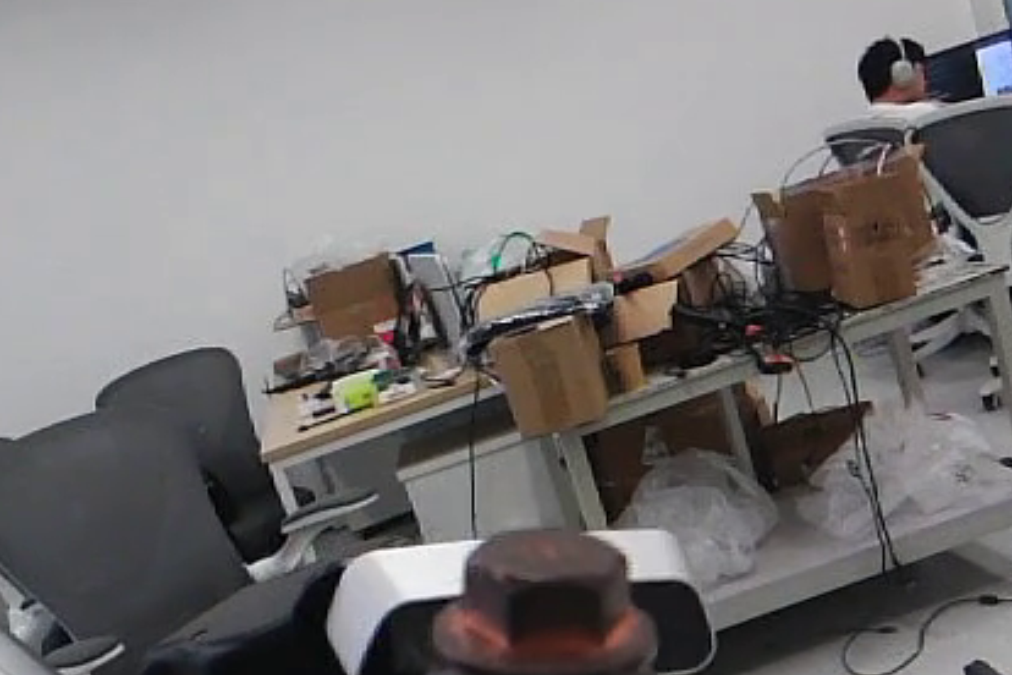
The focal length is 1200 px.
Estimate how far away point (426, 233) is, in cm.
386.8
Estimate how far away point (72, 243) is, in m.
3.661
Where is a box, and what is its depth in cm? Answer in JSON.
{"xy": [551, 368], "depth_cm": 215.3}
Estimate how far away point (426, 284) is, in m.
3.420
